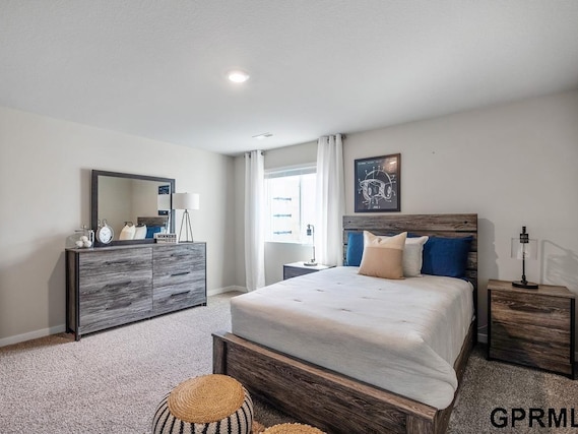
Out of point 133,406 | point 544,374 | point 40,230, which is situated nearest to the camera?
point 133,406

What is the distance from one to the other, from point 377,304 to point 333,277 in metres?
0.92

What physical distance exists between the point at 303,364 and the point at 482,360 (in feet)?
6.35

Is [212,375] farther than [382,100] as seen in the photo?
No

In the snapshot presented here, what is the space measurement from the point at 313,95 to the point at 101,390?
2.97m

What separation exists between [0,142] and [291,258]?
372 centimetres

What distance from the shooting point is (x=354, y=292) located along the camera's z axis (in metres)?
2.43

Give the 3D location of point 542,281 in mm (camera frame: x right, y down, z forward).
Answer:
(2395, 604, 2932)

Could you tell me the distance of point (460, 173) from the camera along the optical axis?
3369 millimetres

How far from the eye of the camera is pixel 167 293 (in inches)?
158

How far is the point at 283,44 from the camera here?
79.6 inches

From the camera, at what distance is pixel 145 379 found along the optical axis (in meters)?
2.40

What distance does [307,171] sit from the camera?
4696 millimetres

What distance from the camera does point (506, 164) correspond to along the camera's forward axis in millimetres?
3108

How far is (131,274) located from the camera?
366 cm

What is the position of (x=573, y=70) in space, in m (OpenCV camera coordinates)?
(2.22, -1.14, 2.43)

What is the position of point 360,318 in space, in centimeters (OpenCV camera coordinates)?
(41, 59, 180)

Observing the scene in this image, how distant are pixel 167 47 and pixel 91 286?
2.63 meters

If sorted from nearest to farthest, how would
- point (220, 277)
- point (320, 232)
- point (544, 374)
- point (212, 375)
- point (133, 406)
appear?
point (212, 375) → point (133, 406) → point (544, 374) → point (320, 232) → point (220, 277)

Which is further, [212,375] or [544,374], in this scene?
[544,374]

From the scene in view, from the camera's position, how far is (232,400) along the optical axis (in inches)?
58.1

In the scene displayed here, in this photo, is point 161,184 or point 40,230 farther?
point 161,184

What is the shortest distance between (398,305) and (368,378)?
2.01 feet
